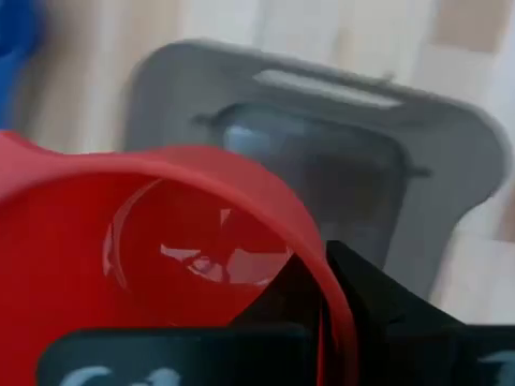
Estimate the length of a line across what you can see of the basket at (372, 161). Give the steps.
Real size ≈ 20.4 cm
Opposite edges: (152, 53), (467, 211)
Size in pixels = √((467 - 152)² + (211 - 53)²) = 352 px
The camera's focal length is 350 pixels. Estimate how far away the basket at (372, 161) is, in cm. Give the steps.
Depth = focal length · real size / size in pixels = 350 · 20.4 / 352 = 20.3 cm
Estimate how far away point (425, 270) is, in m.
0.208
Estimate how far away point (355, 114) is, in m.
0.197
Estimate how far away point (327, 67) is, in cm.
19.5
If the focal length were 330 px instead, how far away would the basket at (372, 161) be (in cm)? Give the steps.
Depth = focal length · real size / size in pixels = 330 · 20.4 / 352 = 19.1 cm
